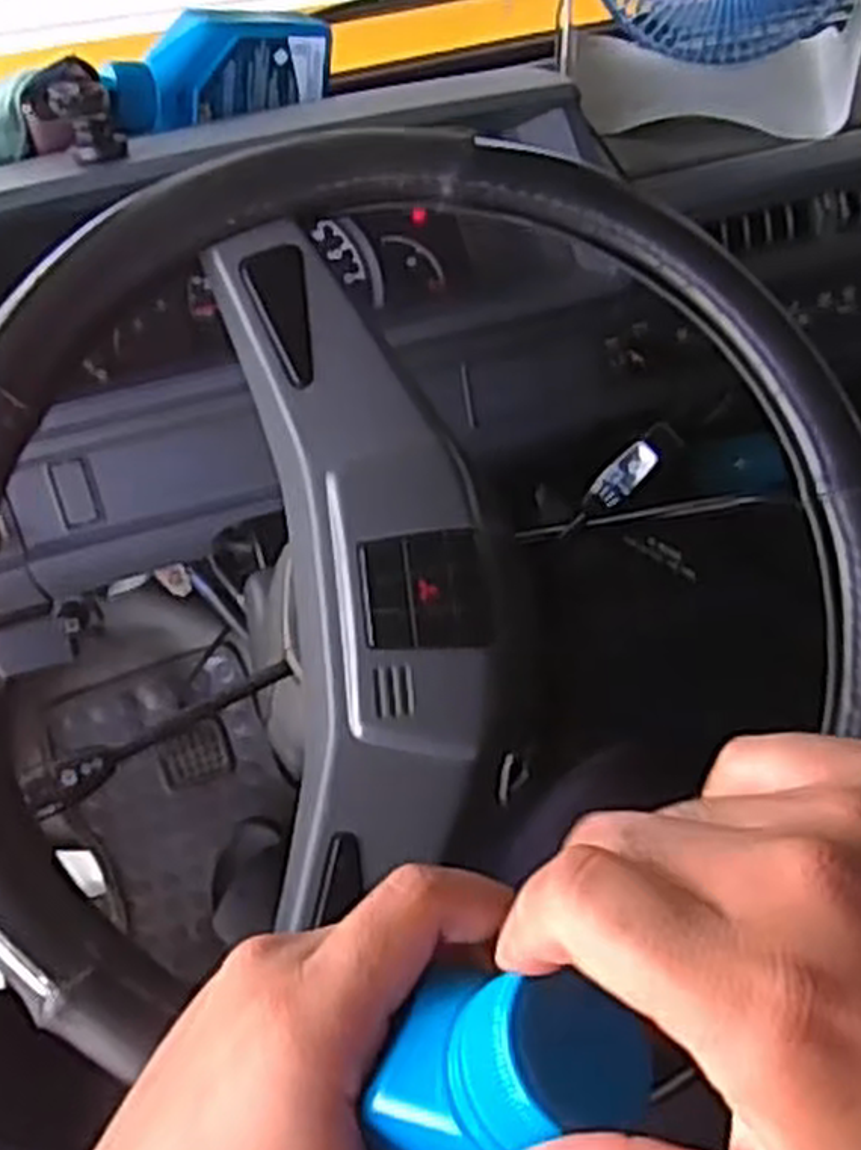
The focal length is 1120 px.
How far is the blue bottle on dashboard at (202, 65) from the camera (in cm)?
70.3
